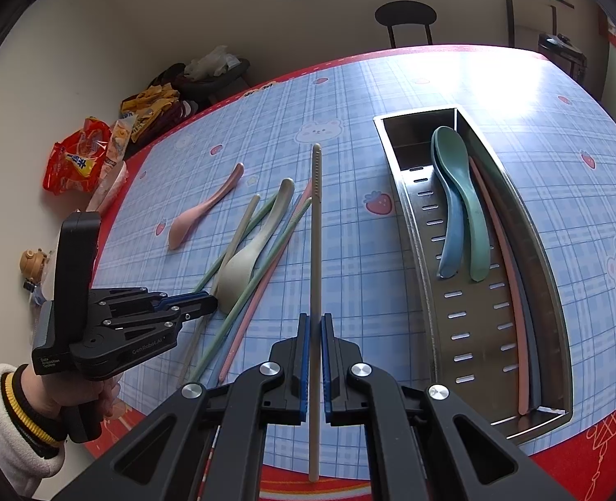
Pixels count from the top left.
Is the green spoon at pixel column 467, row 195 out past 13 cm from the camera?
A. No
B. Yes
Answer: B.
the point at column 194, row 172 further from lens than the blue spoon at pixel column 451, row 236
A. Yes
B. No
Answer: A.
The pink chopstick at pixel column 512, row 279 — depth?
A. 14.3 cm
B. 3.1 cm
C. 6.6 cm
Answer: A.
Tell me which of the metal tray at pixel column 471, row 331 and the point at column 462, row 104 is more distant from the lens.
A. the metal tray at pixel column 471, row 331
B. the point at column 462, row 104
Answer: B.
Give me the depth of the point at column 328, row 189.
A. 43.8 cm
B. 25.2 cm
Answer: B.
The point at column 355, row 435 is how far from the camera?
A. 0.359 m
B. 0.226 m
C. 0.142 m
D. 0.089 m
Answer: C.
